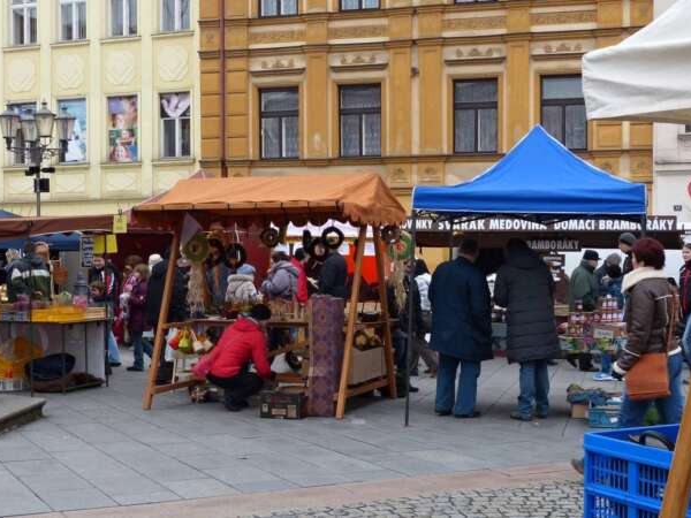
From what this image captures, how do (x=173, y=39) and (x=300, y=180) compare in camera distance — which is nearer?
(x=300, y=180)

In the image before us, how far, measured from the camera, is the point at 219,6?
29.2m

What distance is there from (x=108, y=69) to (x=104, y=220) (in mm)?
16765

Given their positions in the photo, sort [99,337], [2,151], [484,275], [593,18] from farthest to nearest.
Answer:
[2,151] → [593,18] → [99,337] → [484,275]

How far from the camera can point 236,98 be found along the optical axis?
29.2 meters

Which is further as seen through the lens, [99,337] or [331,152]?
[331,152]

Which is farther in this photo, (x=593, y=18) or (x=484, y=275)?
(x=593, y=18)

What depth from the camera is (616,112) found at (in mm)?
4059

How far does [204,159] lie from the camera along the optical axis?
96.8 feet

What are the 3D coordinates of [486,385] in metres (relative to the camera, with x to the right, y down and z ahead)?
(1.82, 1.63, 15.43)

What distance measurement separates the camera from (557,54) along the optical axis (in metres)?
27.0

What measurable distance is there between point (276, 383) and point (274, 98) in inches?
669

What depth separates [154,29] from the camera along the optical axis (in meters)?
30.3

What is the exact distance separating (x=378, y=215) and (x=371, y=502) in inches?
193

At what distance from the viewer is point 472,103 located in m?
27.8

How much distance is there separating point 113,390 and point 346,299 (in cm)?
314

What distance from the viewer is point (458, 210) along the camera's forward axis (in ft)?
39.0

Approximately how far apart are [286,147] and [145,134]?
382 cm

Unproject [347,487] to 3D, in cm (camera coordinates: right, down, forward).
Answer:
(1, 162, 848)

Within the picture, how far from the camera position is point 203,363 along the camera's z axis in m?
12.8

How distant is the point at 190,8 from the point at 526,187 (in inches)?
770

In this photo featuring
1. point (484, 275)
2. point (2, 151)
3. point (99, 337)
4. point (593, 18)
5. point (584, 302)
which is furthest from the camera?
point (2, 151)

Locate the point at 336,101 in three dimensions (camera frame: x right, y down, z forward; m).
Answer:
(-0.21, -3.77, 28.64)
